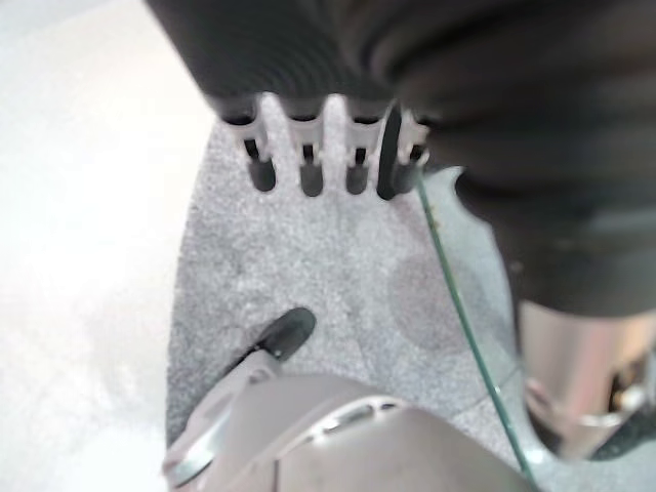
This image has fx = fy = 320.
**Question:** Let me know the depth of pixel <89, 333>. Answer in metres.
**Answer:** 0.571 m

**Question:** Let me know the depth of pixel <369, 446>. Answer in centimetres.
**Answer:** 9.8 cm

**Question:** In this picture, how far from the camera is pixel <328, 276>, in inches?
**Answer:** 25.7 in

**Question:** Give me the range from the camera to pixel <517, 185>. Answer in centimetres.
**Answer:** 4.7 cm

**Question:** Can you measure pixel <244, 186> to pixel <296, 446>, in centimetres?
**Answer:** 63.9 cm

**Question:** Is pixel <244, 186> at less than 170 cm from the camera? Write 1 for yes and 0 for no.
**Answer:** 1

